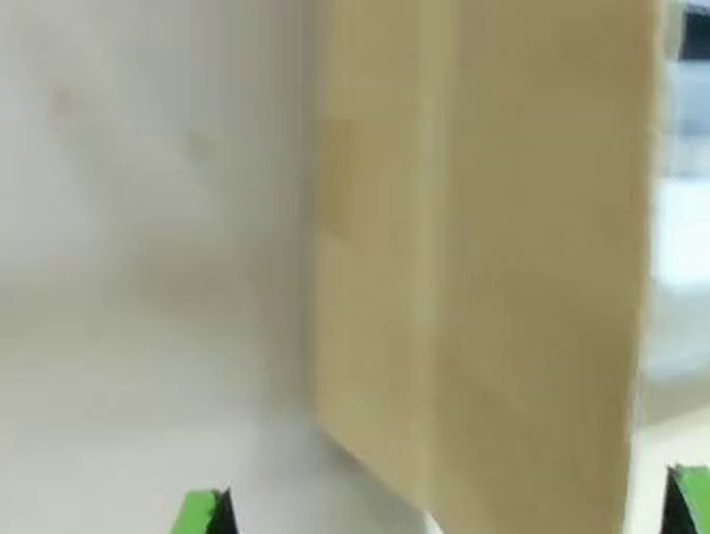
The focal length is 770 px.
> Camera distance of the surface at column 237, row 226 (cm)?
32.8 cm
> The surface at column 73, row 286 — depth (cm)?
30.2 cm
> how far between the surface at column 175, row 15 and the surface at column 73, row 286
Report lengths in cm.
11.7 cm
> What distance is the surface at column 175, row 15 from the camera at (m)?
0.299 m
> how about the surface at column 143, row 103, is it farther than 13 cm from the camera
Yes
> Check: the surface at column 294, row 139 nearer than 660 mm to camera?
Yes
